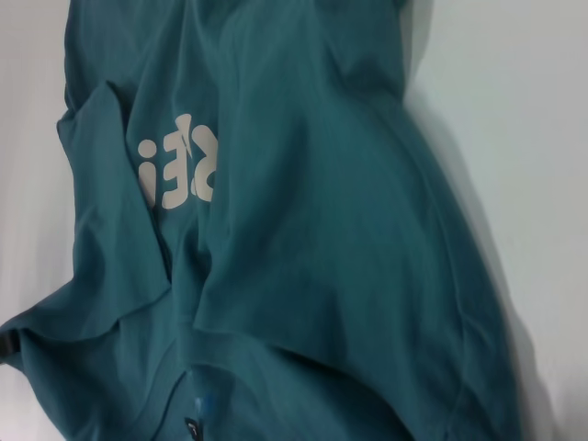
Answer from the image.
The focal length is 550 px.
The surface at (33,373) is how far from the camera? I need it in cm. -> 45.4 cm.
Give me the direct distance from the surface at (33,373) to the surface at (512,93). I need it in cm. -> 41.7 cm.
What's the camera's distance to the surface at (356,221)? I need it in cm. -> 25.3 cm.
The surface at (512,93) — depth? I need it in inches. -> 8.5 in.
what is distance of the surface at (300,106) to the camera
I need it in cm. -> 26.7 cm.
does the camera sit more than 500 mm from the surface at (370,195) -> No.
